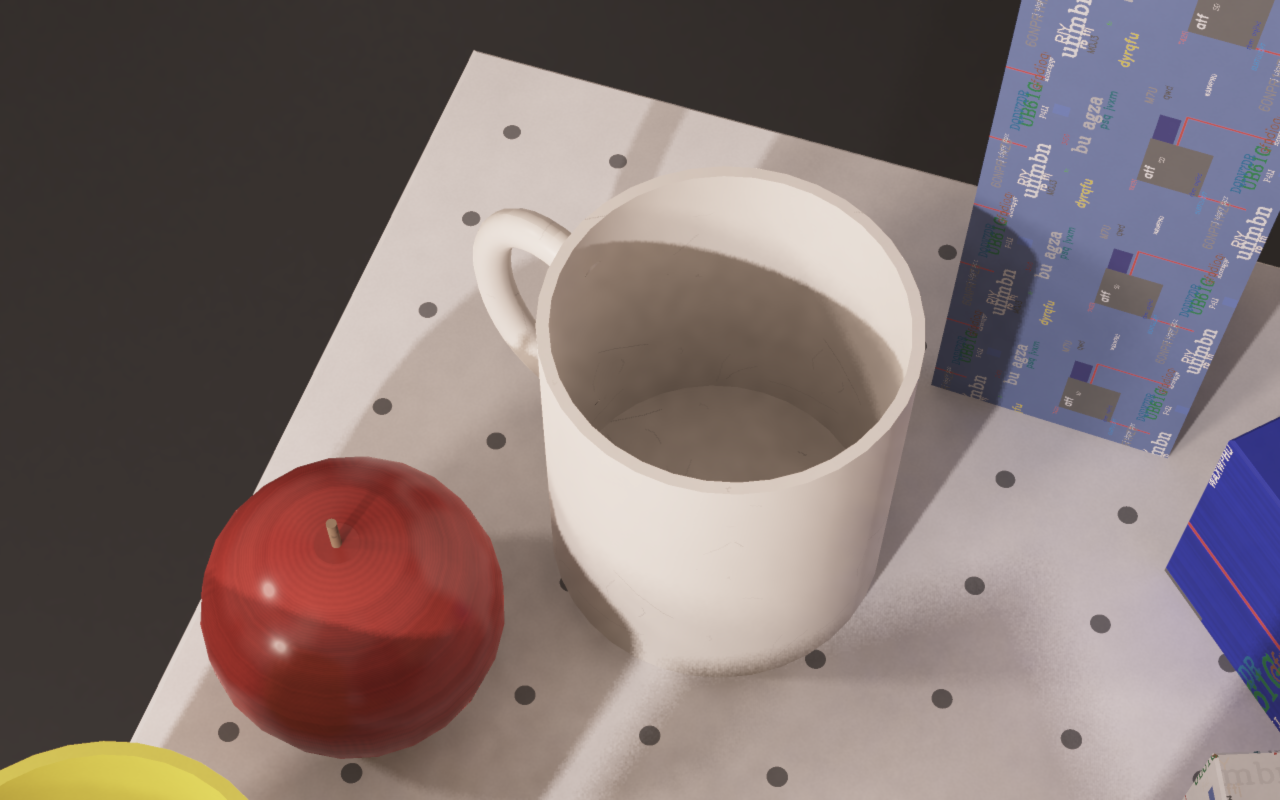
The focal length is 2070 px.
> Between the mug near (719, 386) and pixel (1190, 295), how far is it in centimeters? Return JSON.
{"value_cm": 13.6}
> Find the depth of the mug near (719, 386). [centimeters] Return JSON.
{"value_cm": 58.4}
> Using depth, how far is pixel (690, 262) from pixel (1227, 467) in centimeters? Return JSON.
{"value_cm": 14.2}
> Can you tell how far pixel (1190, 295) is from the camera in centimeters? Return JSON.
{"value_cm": 51.3}
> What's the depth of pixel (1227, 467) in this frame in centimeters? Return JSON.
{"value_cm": 50.3}
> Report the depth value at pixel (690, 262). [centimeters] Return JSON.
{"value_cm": 53.0}
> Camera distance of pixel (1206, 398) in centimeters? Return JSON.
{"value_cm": 58.7}
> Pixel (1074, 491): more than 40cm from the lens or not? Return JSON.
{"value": true}
